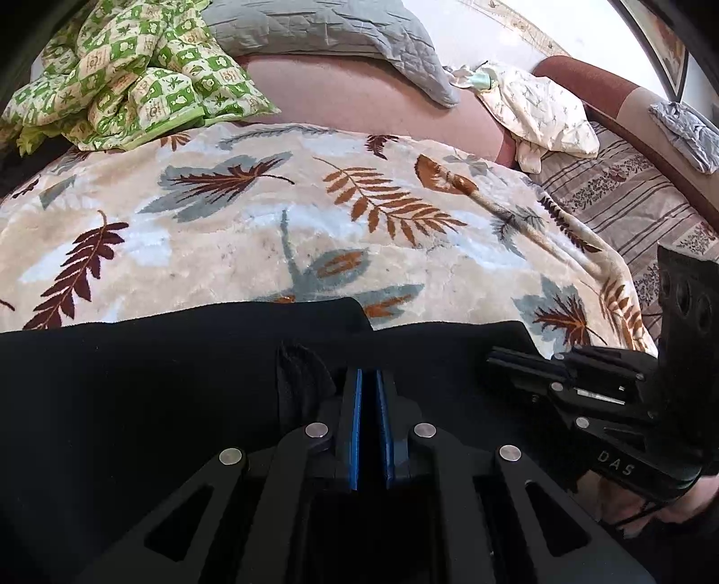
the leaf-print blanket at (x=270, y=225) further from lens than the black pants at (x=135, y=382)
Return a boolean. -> True
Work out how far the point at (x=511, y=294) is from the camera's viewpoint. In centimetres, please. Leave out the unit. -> 23.1
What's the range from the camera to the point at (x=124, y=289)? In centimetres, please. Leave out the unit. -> 13.2
